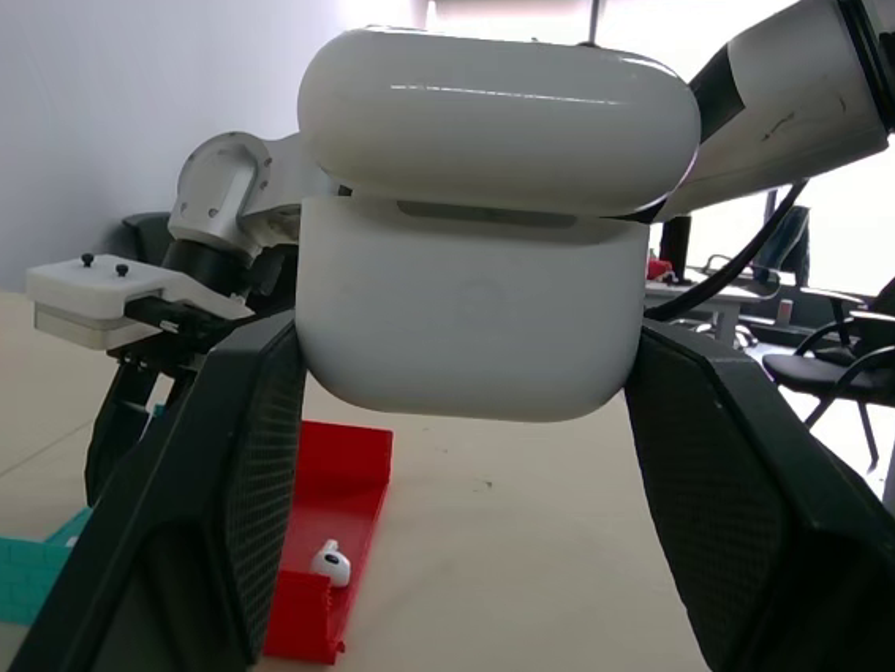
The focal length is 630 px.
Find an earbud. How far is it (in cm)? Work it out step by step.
Position in the image: (329, 562)
Endpoints: (318, 552), (350, 574)
Size in the image = sqrt((350 - 318)^2 + (574 - 552)^2) = 39 px
Real size: about 1.7 cm
Depth = focal length * real size / size in the image = 630 * 1.7 / 39 = 27.5 cm
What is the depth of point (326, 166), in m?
0.080
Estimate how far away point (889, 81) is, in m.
0.235
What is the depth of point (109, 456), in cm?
29.7
